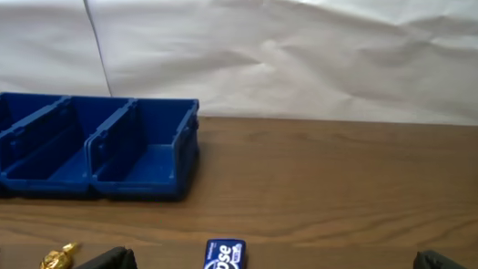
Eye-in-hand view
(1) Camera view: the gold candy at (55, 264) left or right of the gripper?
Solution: left
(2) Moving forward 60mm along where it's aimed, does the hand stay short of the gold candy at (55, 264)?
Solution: yes
